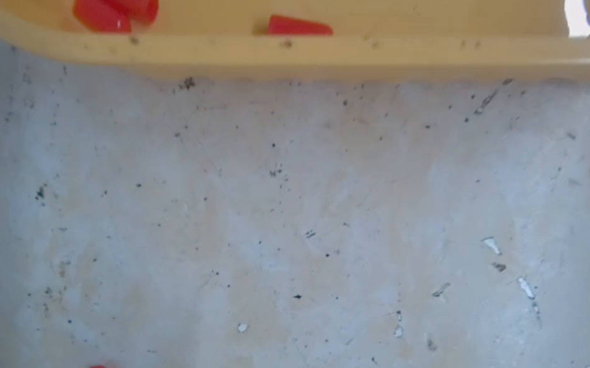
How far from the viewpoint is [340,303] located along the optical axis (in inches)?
6.43

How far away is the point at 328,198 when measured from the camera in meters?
0.16

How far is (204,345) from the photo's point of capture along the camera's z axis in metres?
0.16

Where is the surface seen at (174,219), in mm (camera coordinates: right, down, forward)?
(-48, 14, 164)

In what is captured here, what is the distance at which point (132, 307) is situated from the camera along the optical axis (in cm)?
16.3

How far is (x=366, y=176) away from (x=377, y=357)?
68mm

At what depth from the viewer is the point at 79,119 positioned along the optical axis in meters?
0.17

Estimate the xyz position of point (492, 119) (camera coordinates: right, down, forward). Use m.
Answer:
(0.073, -0.020, 0.165)

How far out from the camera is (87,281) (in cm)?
16.3

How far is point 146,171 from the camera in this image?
0.16m

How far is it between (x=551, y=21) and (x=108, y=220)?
17.6 centimetres

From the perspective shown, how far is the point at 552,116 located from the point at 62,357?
21.2 centimetres

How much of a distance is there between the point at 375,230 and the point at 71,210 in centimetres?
12.0

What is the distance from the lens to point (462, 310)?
163 millimetres

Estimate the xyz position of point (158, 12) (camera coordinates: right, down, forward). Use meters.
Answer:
(-0.049, -0.056, 0.163)

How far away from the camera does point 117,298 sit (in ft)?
0.54

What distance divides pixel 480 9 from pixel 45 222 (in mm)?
178

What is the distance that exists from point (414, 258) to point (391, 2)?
8.7 cm
